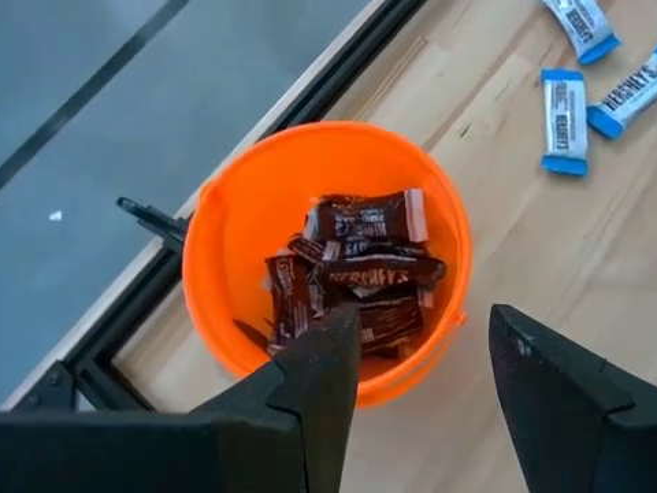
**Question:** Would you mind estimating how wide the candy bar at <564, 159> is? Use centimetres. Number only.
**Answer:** 2.9

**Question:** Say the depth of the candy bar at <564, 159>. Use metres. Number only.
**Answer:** 0.335

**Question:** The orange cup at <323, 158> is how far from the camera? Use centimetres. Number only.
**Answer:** 26.3

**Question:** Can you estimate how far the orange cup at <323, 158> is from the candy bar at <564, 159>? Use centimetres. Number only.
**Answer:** 18.7

